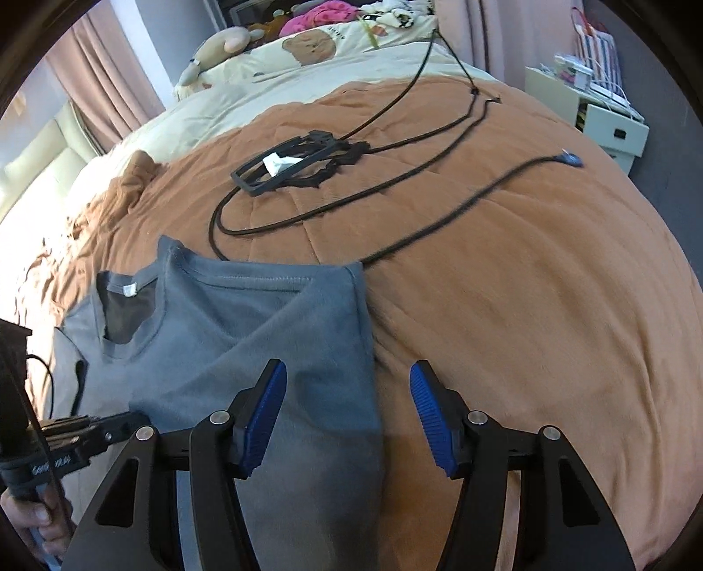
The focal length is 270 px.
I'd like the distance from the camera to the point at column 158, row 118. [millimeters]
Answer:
601
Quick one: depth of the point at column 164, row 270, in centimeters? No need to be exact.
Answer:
20
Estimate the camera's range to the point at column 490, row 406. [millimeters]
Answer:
102
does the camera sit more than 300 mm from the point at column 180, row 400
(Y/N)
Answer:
N
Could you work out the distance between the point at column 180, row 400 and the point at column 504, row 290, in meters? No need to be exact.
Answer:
0.20
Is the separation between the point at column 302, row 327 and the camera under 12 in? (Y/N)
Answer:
Y
